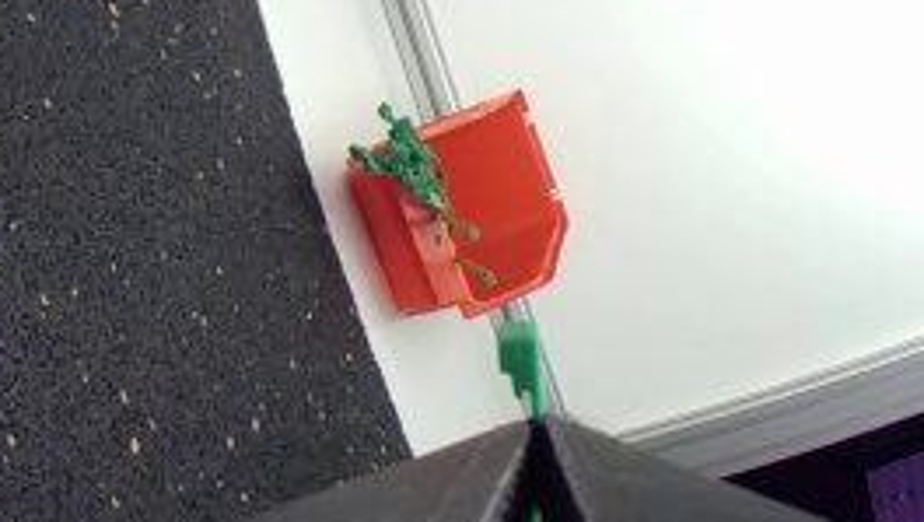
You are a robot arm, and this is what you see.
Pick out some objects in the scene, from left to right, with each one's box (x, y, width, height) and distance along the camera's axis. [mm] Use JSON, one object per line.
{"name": "red plastic bin", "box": [346, 91, 221, 228], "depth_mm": 767}
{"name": "green plastic toy", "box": [350, 105, 147, 182], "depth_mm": 508}

